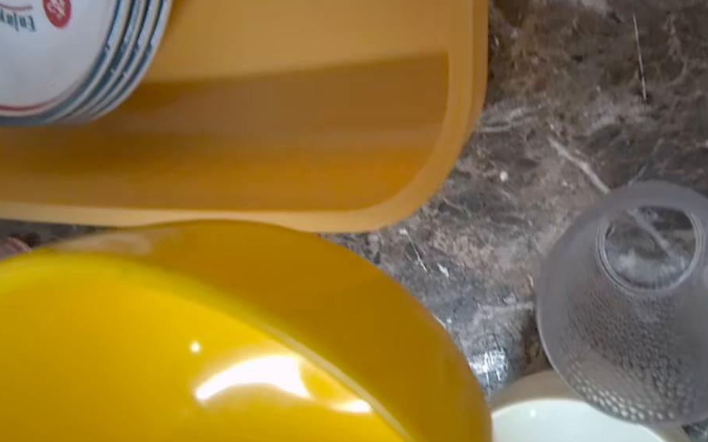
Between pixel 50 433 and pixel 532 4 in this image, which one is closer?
pixel 50 433

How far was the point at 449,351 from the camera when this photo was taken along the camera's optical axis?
9.4cm

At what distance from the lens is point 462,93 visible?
0.168m

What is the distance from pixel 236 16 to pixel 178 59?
0.043 metres

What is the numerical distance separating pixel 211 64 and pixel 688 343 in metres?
0.257

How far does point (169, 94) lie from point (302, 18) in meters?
0.090

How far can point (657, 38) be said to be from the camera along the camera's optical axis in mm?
193

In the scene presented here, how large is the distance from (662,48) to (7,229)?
1.376 ft

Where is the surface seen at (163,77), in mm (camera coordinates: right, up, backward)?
(-93, 70, -320)

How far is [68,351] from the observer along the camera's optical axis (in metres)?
0.128

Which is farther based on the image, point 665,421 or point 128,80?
point 128,80

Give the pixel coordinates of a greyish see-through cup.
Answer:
(653, 304)

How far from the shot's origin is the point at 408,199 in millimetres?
187

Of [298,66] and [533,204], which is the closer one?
[533,204]

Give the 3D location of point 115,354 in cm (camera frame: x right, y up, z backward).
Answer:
(-4.9, -2.8, -13.4)

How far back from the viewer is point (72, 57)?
0.972 ft

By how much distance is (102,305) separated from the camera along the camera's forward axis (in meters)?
0.123

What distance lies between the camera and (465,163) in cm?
24.9
